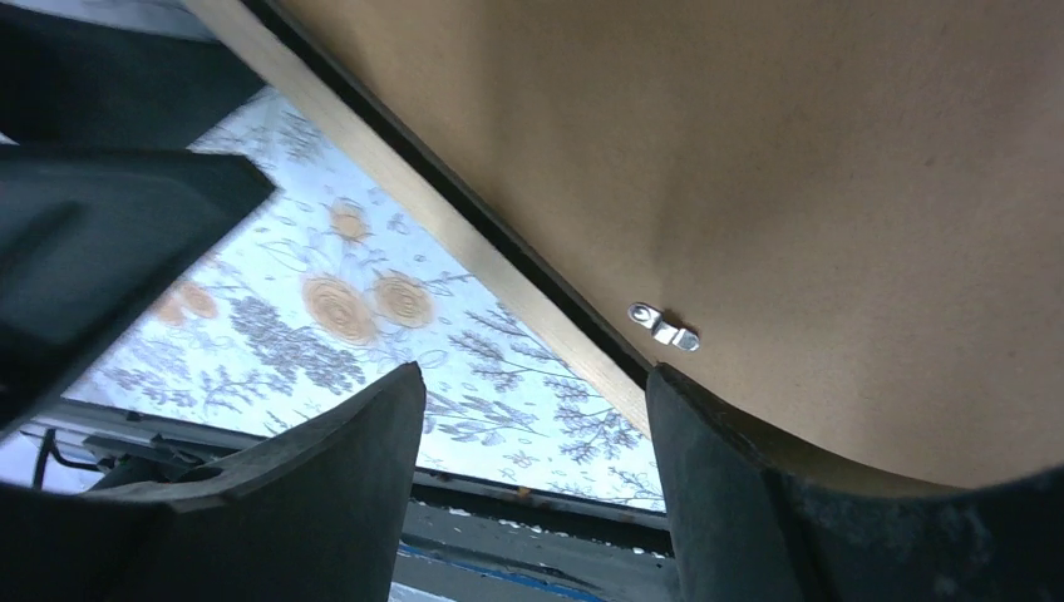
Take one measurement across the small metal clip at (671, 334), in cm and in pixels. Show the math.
True size ≈ 2.3 cm
Edges: (630, 308), (695, 349)
Apparent size = sqrt((695 - 630)^2 + (349 - 308)^2) = 77 px
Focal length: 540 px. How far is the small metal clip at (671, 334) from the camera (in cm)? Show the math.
Depth = focal length * true size / apparent size = 540 * 2.3 / 77 = 16.1 cm
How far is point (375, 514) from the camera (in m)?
0.106
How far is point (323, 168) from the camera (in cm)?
19.9
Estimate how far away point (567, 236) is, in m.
0.162
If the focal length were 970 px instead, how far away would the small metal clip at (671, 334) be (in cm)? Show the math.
Depth = focal length * true size / apparent size = 970 * 2.3 / 77 = 29.0 cm
